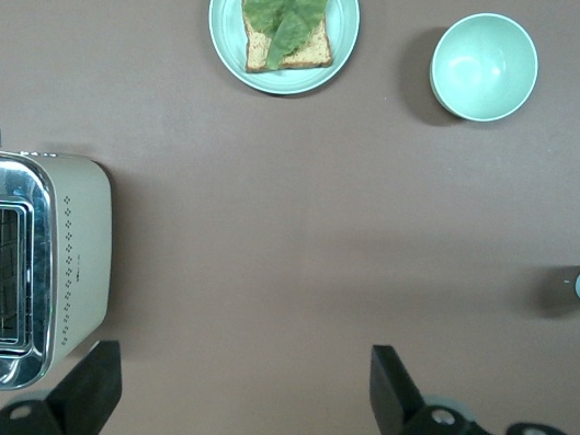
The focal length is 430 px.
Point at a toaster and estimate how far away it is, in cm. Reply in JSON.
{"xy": [34, 208], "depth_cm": 43.1}
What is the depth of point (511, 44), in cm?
55.4
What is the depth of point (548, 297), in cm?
61.6
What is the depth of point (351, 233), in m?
0.606
